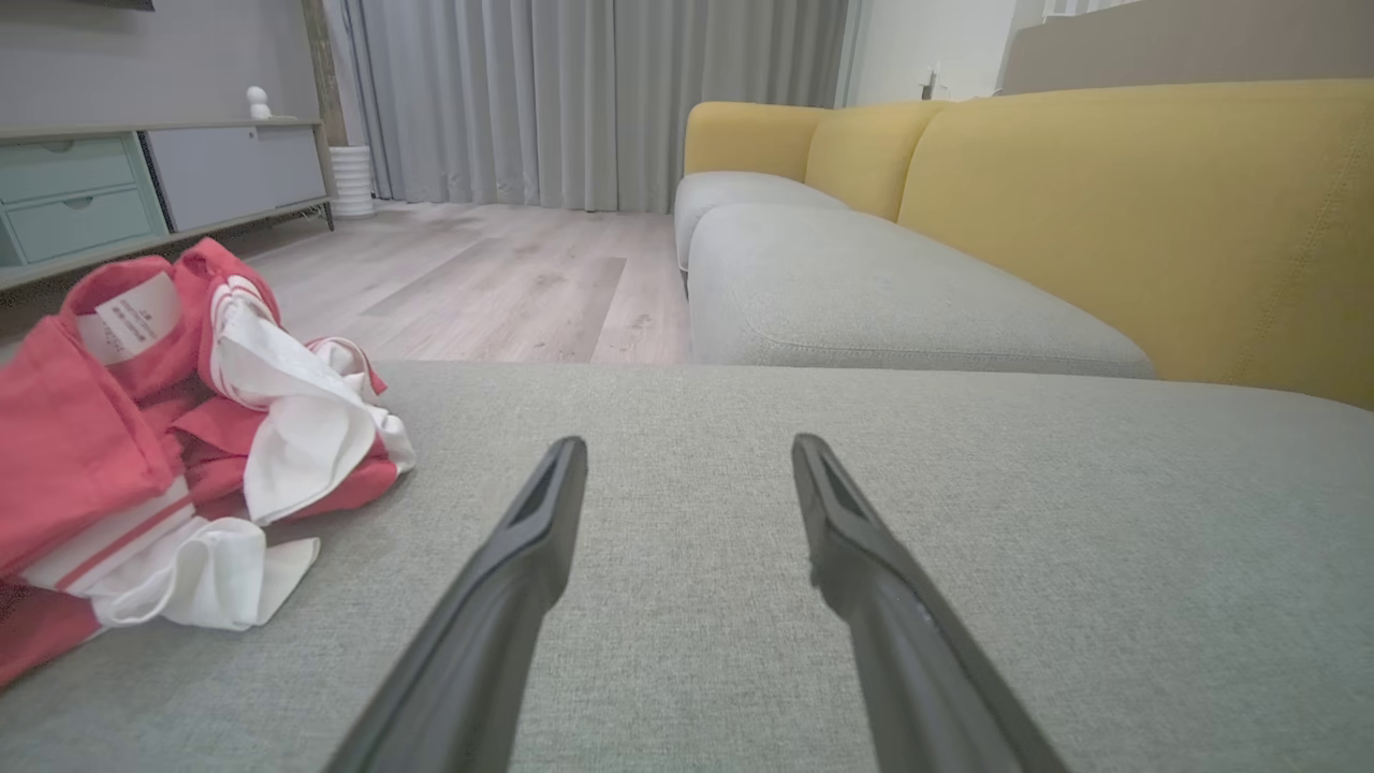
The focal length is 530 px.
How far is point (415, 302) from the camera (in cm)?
167.8
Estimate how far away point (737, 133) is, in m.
2.595
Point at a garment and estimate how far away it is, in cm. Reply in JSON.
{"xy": [198, 427], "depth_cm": 23.8}
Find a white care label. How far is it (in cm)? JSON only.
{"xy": [135, 318], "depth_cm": 23.4}
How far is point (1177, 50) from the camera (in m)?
1.005
